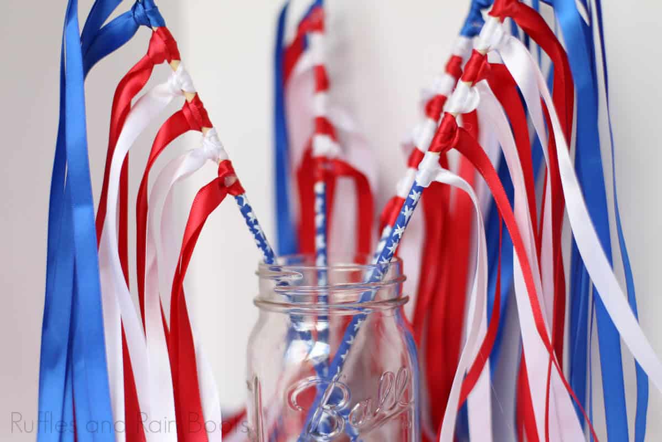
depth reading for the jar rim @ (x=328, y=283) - 44.0 cm
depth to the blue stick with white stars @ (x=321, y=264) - 50.3 cm
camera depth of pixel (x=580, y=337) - 43.4 cm
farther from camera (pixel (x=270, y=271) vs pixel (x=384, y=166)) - pixel (x=384, y=166)
